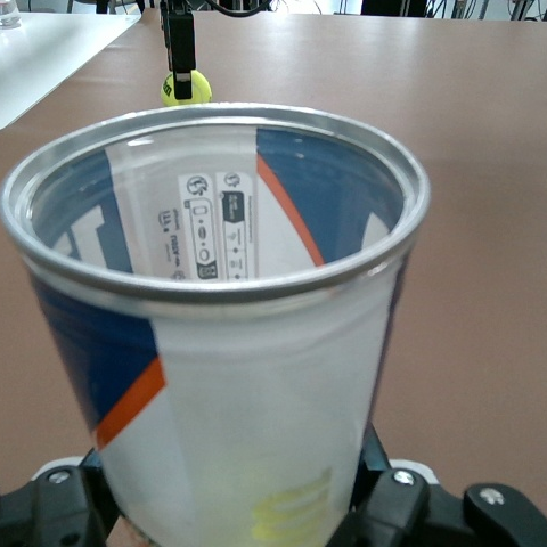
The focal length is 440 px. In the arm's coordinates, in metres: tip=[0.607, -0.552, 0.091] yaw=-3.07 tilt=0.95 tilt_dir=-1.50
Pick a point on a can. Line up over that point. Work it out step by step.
Can: pixel (235, 343)
Where the gripper would land: (252, 536)
Gap right in the picture: about 0.005 m (measured in the arm's xy plane; from this camera angle, the point appears left of the landing spot)
Gap up in the picture: about -0.032 m (measured in the arm's xy plane; from this camera angle, the point appears above the landing spot)
Picture right, in the arm's axes = (cos(yaw), sin(yaw)) = (cos(-3.07), sin(-3.07)) = (-0.997, -0.072)
Picture up, in the arm's axes = (-sin(yaw), cos(yaw)) = (0.072, -0.997)
Move = gap right * picture right + gap up * picture up = 0.005 * (-0.997, -0.072) + (-0.032) * (0.072, -0.997) = (-0.007, 0.032) m
Target = tip + move = (0.607, -0.552) + (-0.007, 0.032) = (0.600, -0.520) m
Length of the move = sqrt((-0.007)^2 + 0.032^2) = 0.033 m
Lined up before moving (within 0.02 m)? 0.033 >= 0.02, so no
